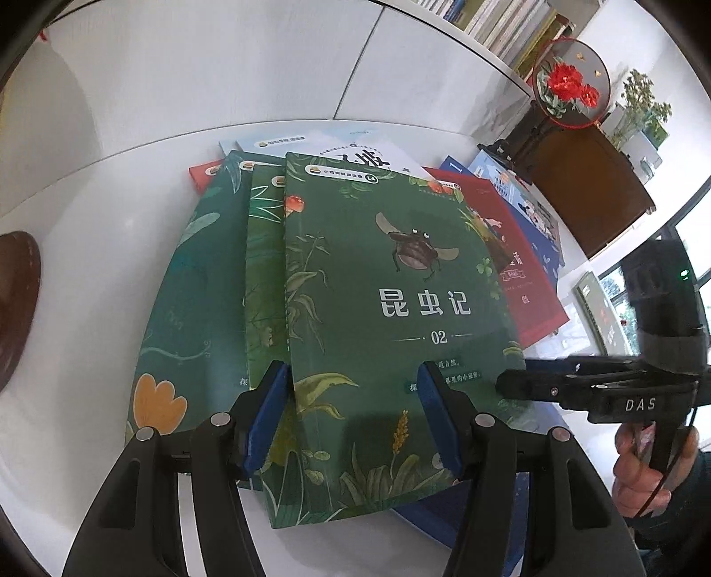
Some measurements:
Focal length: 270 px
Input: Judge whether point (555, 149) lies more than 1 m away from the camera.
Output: nope
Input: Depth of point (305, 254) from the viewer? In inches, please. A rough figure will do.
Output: About 6 in from the camera.
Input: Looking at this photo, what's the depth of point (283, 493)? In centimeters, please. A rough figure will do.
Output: I'd estimate 9 cm.
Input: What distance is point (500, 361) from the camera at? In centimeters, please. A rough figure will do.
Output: Depth: 16 cm.
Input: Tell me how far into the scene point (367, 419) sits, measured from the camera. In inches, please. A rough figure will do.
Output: The camera is 5 in from point (367, 419).
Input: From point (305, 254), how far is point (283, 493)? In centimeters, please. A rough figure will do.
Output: 12 cm or so.
